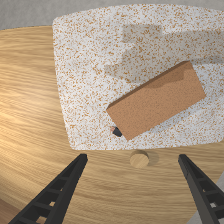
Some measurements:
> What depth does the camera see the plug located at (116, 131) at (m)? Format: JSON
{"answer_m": 0.400}
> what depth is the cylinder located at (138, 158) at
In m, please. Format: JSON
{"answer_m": 0.407}
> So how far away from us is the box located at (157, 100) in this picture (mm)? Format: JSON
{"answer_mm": 314}
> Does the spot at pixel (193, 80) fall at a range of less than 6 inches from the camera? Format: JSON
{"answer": false}
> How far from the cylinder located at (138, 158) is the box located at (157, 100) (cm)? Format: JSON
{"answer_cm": 18.7}
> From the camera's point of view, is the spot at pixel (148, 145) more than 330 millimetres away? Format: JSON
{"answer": true}
